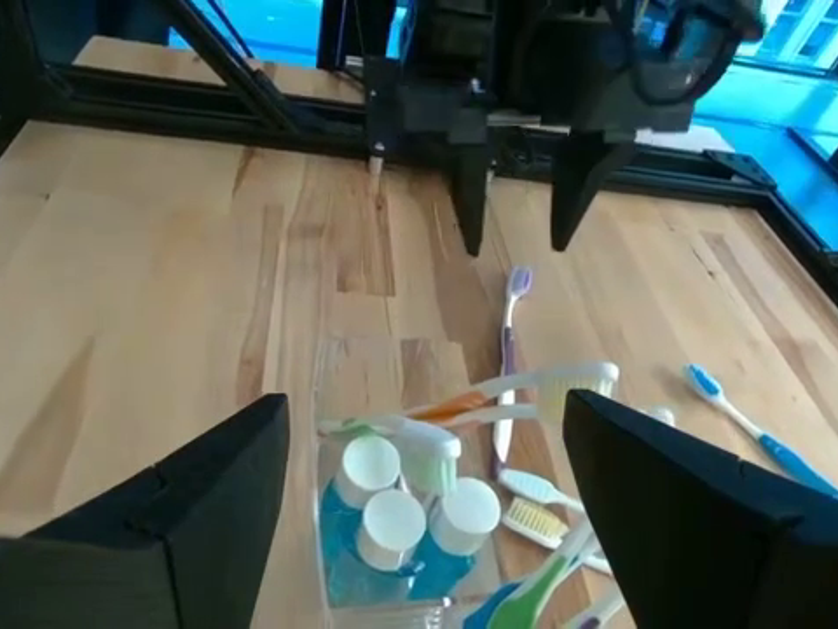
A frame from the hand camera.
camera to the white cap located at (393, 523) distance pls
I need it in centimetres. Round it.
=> approx. 20 cm
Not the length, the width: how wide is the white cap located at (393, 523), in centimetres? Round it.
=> approx. 2 cm
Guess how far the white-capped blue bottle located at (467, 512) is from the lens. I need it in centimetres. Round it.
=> approx. 20 cm
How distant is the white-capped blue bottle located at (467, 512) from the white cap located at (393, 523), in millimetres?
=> approx. 28 mm
